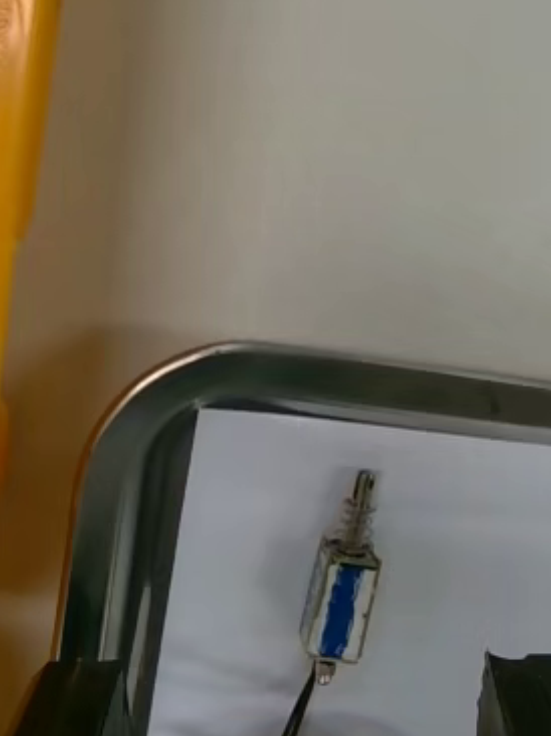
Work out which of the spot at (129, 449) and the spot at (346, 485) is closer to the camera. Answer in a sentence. The spot at (129, 449) is the nearer one.
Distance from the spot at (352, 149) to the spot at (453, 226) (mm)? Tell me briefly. Somewhere around 35 millimetres.
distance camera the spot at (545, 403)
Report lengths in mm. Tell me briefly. About 197 millimetres from the camera.
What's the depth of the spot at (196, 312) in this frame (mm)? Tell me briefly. Looks like 211 millimetres.
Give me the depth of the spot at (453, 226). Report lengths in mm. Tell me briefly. Approximately 214 millimetres.
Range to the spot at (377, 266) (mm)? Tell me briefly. Around 214 millimetres.
